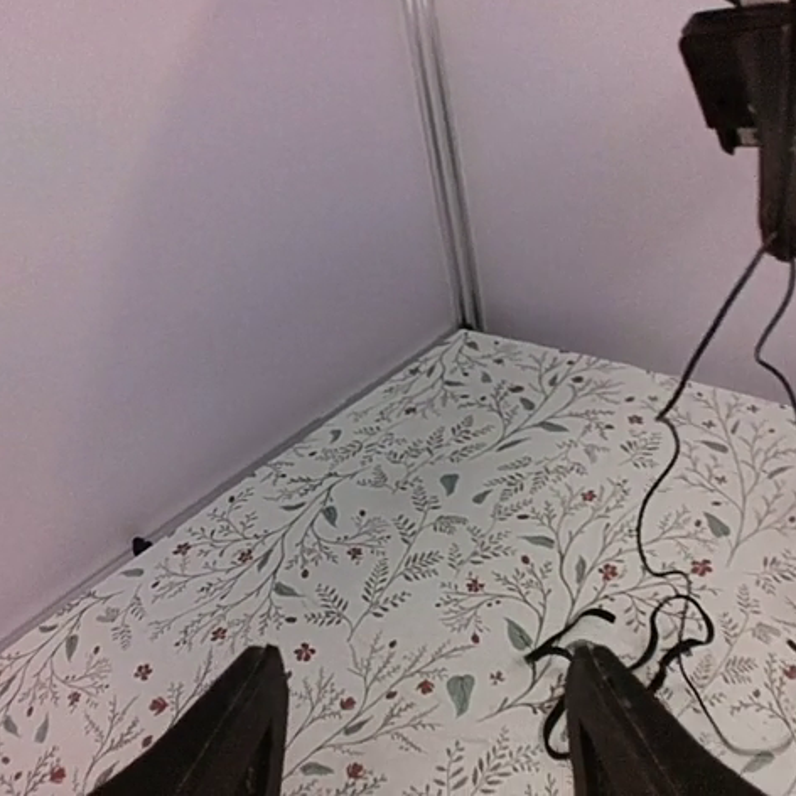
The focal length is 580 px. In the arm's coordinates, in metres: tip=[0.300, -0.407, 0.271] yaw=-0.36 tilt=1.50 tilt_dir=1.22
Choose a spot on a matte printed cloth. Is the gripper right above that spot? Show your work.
Matte printed cloth: at (439, 527)
Where the gripper would land: below the image
Offset right in the image ≈ -0.023 m
Offset up in the image ≈ 0.315 m
Image right, in the arm's axes = (cos(yaw), sin(yaw)) = (cos(-0.36), sin(-0.36)) = (0.936, -0.352)
Image up, in the arm's axes = (-sin(yaw), cos(yaw)) = (0.352, 0.936)
Move = offset right × image right + offset up × image up = -0.023 × (0.936, -0.352) + 0.315 × (0.352, 0.936) = (0.089, 0.303) m
Target = tip + move = (0.300, -0.407) + (0.089, 0.303) = (0.389, -0.104) m
Length of the move = √(0.089² + 0.303²) = 0.316 m
Lined up (within 0.02 m)? 0.316 ≥ 0.02, so no
